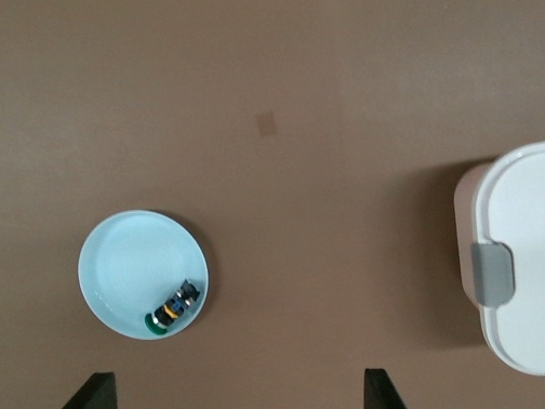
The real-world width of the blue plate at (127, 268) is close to 19 centimetres.
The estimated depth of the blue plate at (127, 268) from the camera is 60 centimetres.
